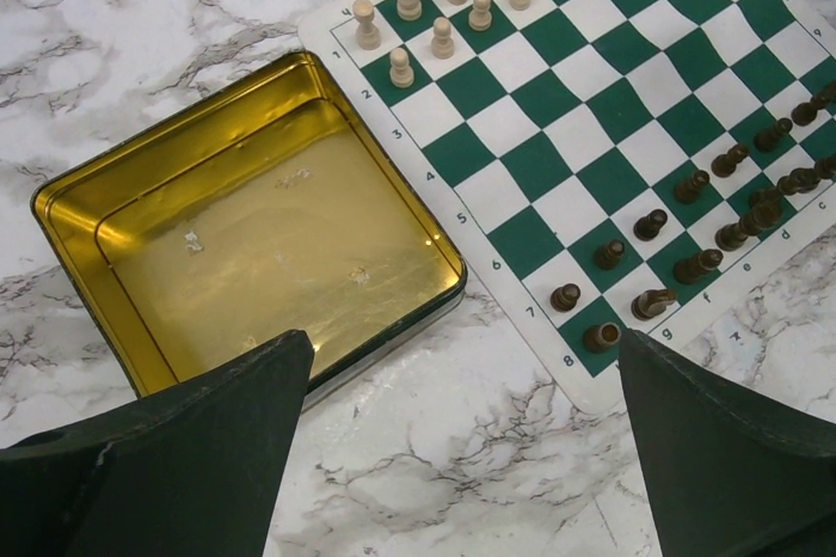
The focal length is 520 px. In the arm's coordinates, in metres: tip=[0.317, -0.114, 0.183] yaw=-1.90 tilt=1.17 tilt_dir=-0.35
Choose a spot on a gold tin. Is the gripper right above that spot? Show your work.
Gold tin: at (243, 228)
Going straight down, the gripper lands at: (459, 389)
Gap right in the image ≈ -0.135 m
Gap up in the image ≈ 0.096 m
Image right, in the arm's axes = (cos(yaw), sin(yaw)) = (cos(-1.90), sin(-1.90)) = (-0.323, -0.946)
Image up, in the arm's axes = (-sin(yaw), cos(yaw)) = (0.946, -0.323)
Move = gap right × image right + gap up × image up = -0.135 × (-0.323, -0.946) + 0.096 × (0.946, -0.323) = (0.134, 0.097) m
Target = tip + move = (0.317, -0.114) + (0.134, 0.097) = (0.451, -0.017) m
Distance to move = √(0.134² + 0.097²) = 0.165 m
Lined up (within 0.02 m)? 0.165 ≥ 0.02, so no
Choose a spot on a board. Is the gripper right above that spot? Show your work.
Board: at (545, 132)
Going straight down, the gripper lands at: (459, 389)
Gap right in the image ≈ 0.056 m
Gap up in the image ≈ 0.170 m
Image right, in the arm's axes = (cos(yaw), sin(yaw)) = (cos(-1.90), sin(-1.90)) = (-0.323, -0.946)
Image up, in the arm's axes = (-sin(yaw), cos(yaw)) = (0.946, -0.323)
Move = gap right × image right + gap up × image up = 0.056 × (-0.323, -0.946) + 0.170 × (0.946, -0.323) = (0.143, -0.108) m
Target = tip + move = (0.317, -0.114) + (0.143, -0.108) = (0.460, -0.222) m
Distance to move = √(0.143² + (-0.108)²) = 0.179 m
Lined up (within 0.02 m)? 0.179 ≥ 0.02, so no
